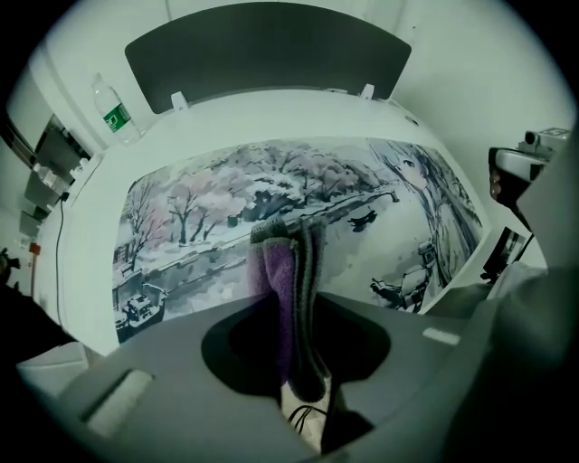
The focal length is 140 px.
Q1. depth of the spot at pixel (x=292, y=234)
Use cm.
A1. 10.0

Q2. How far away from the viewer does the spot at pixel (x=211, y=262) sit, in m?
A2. 0.127

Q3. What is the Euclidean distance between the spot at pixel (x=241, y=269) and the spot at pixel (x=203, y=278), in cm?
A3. 4.2

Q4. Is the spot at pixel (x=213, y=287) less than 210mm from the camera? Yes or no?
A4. Yes.

